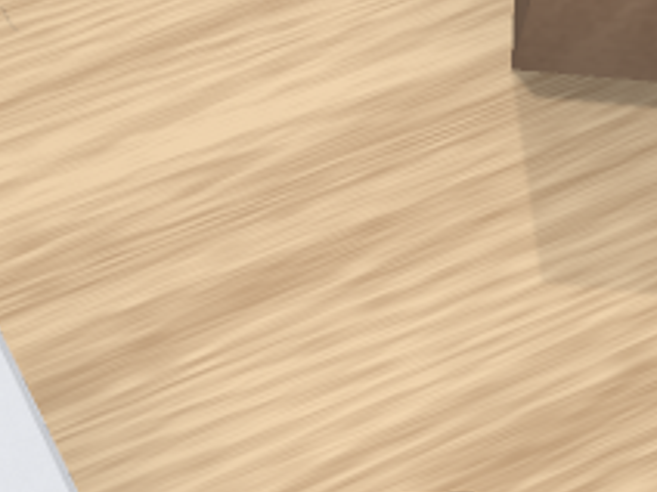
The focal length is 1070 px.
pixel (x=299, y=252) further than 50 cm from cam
no
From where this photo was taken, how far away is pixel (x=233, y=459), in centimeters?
20.1 cm
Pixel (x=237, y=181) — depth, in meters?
0.235 m
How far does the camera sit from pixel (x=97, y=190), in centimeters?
23.2 cm
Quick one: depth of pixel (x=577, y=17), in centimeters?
23.9 cm
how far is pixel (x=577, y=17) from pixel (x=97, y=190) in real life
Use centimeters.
10.9 cm
